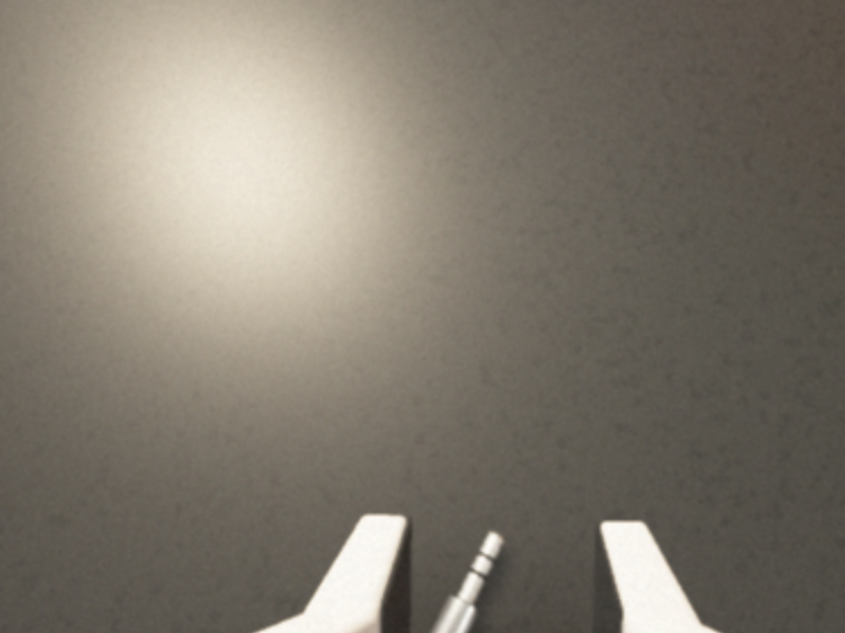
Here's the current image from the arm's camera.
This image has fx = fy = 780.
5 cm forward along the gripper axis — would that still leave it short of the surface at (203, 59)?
Yep
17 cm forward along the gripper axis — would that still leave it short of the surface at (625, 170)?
Nope
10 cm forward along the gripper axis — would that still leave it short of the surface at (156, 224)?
Nope
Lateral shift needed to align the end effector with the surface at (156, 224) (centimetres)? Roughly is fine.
To line the gripper up with the surface at (156, 224), it needs to move 9 cm left.
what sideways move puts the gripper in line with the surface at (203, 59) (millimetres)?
The off-center distance of the surface at (203, 59) from the gripper centerline is 83 mm left.
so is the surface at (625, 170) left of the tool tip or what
Nope
